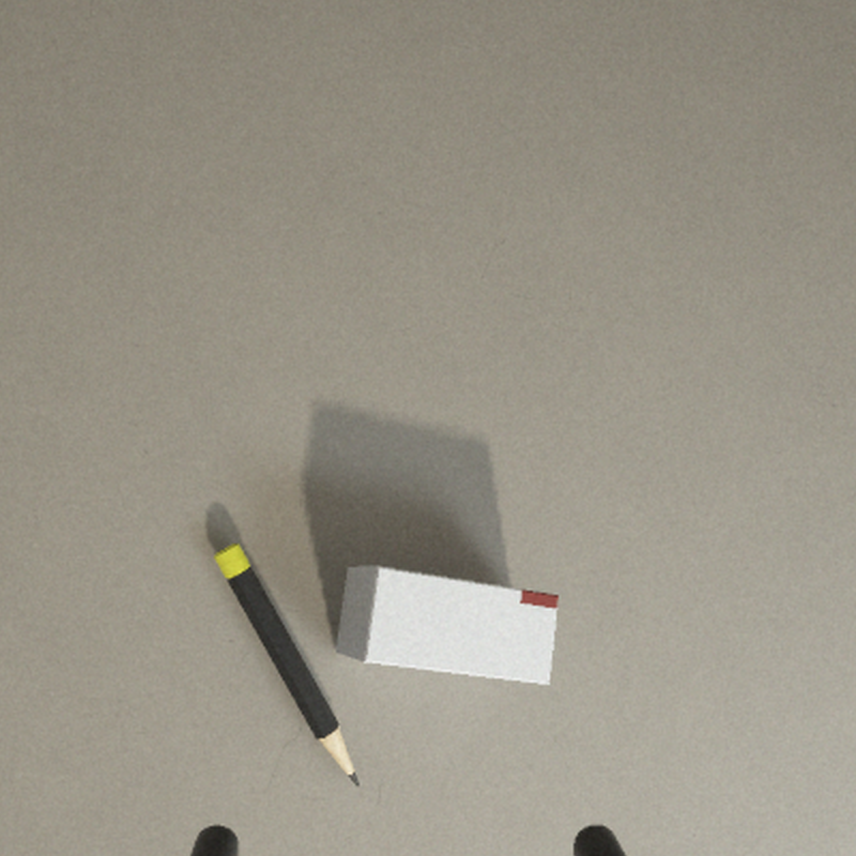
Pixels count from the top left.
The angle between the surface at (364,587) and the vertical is 1 deg.
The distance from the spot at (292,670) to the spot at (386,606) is 47 millimeters.
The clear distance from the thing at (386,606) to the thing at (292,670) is 13 millimeters.
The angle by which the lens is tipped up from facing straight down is 25 deg.
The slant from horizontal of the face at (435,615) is 0 deg.
